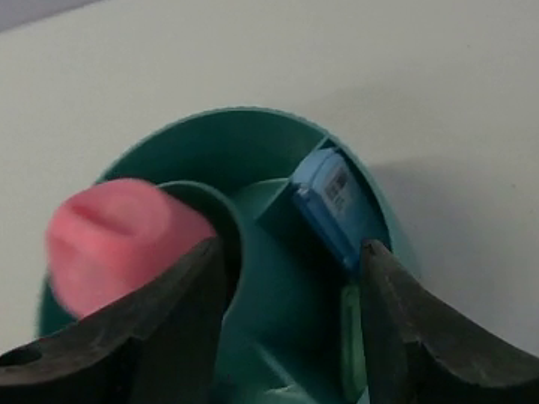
### From the fingertips, how far forward (along the gripper axis) is the teal organizer at [232, 118], in centimetres? Digits only.
9.7

### Sideways adjustment for the teal organizer at [232, 118], in centimetres? Digits only. Use signs: + is right.
-2.8

